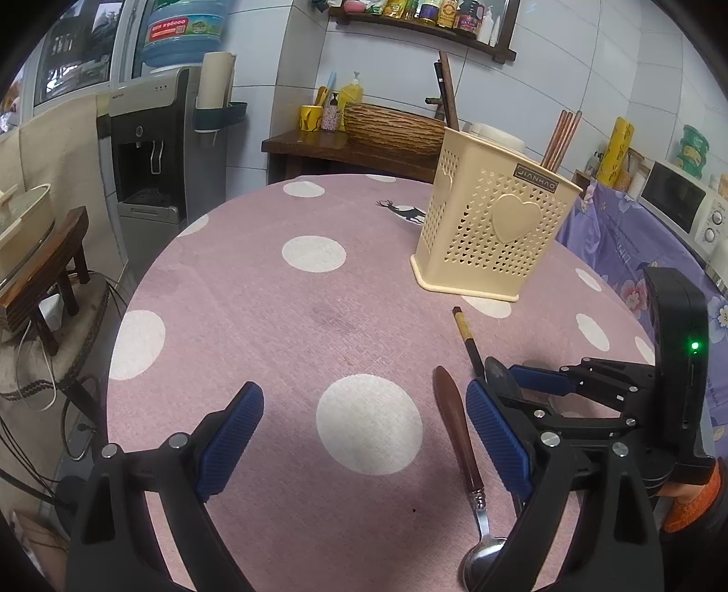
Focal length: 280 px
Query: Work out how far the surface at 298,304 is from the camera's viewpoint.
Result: 9.0 inches
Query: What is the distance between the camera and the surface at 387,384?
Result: 7.4 inches
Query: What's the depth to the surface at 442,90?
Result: 7.8 inches
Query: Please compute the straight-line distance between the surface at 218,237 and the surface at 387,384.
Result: 9.7 inches
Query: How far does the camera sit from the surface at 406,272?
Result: 11.7 inches
